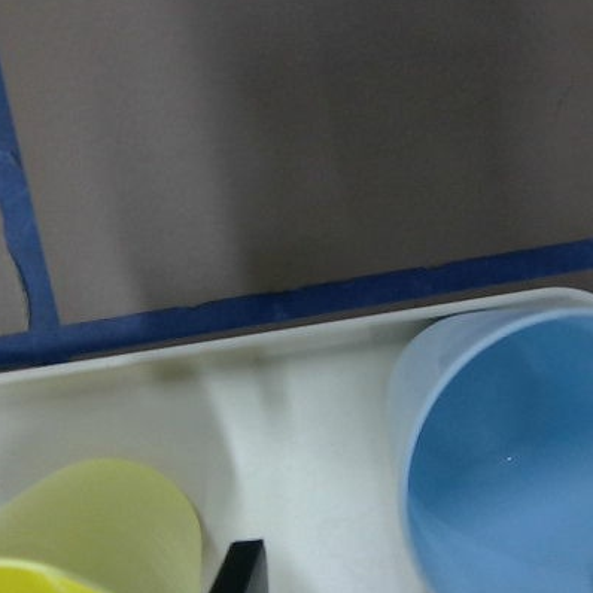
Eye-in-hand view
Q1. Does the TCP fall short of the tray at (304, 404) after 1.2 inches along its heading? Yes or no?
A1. Yes.

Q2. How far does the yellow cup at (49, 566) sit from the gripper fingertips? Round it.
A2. The gap between the jaw tips and the yellow cup at (49, 566) is about 3 inches.

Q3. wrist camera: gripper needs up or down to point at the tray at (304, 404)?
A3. From the wrist cam's viewpoint, getting the tool on the tray at (304, 404) means going up.

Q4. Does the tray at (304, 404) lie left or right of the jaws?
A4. To line up with the tray at (304, 404), the gripper must shift left.

